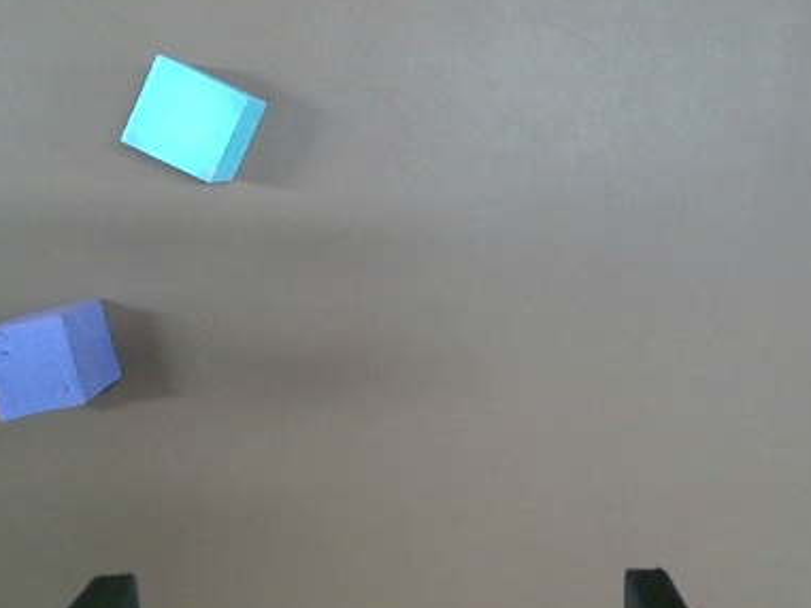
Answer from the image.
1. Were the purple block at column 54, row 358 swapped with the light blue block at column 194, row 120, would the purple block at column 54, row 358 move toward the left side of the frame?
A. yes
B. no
B.
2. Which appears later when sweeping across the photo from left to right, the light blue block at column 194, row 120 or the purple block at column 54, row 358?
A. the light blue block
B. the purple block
A.
